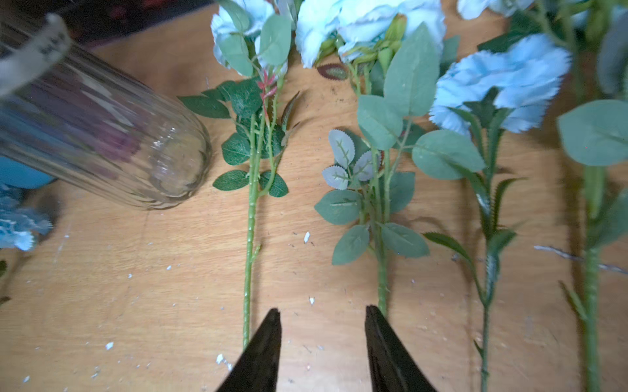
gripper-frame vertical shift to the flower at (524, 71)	Up 91 millimetres
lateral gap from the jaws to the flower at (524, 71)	Right 113 millimetres
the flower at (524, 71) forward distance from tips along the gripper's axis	75 millimetres
